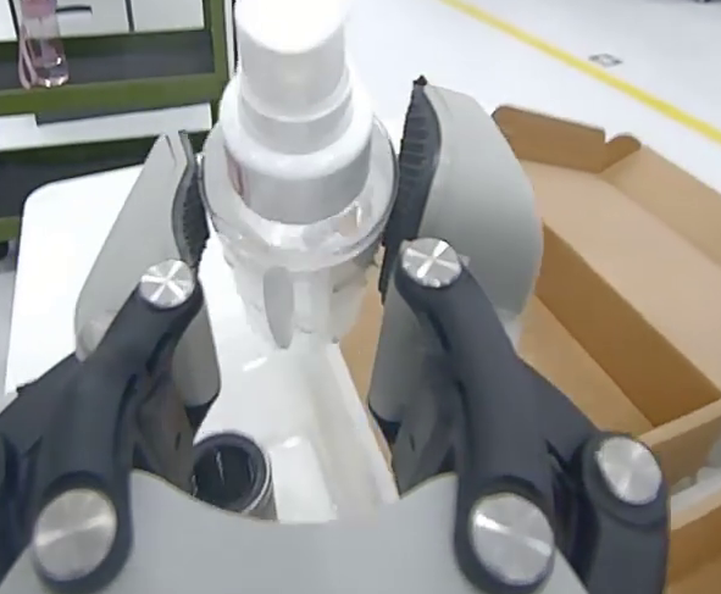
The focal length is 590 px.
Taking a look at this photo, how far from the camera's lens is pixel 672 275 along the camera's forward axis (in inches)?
19.54

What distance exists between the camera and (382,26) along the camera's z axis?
252.1cm

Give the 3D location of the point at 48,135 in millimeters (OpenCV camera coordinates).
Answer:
(-1054, -511, 1815)

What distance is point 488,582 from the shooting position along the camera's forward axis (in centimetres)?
6.3

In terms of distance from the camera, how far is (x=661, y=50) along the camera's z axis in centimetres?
231.4

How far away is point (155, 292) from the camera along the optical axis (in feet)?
0.286

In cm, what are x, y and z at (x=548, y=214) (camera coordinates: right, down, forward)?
(15.7, -6.8, 50.1)

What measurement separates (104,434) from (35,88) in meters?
1.363

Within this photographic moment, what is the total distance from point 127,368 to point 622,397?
43.5 centimetres

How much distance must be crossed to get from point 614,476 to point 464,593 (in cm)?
2.4

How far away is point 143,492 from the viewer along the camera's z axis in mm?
68

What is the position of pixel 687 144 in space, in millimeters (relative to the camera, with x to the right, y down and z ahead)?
(1002, -452, 1771)

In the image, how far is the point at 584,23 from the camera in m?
2.528

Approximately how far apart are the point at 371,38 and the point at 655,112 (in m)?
1.192

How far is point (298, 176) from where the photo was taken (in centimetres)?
9.6

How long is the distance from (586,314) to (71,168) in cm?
143.4

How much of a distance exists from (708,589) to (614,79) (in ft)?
6.921

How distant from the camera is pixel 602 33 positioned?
7.997ft
